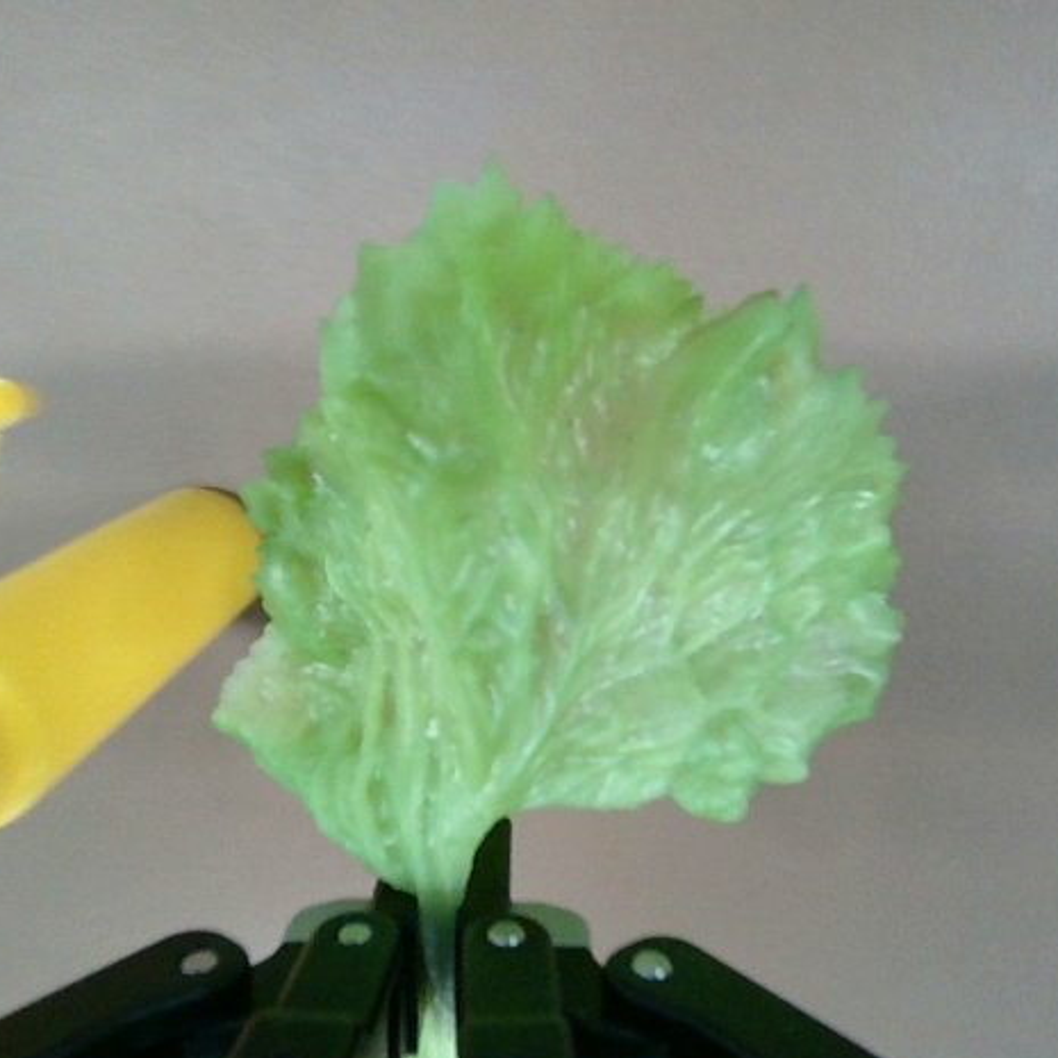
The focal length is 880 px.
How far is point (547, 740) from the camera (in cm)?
14.1
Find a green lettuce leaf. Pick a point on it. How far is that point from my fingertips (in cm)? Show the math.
Where the fingertips would meet: at (457, 871), depth ≈ 16.4 cm
Green lettuce leaf: at (579, 556), depth ≈ 13.8 cm
Ahead = object depth - fingertip depth = 13.8 - 16.4 = -2.6 cm
Right of the fingertips ≈ 2.1 cm
Down from the fingertips ≈ -5.9 cm
Total distance = sqrt(ahead^2 + right^2 + down^2) = sqrt((-2.6)^2 + 2.1^2 + (-5.9)^2) = 6.8 cm
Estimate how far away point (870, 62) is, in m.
0.237
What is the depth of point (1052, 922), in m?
0.310
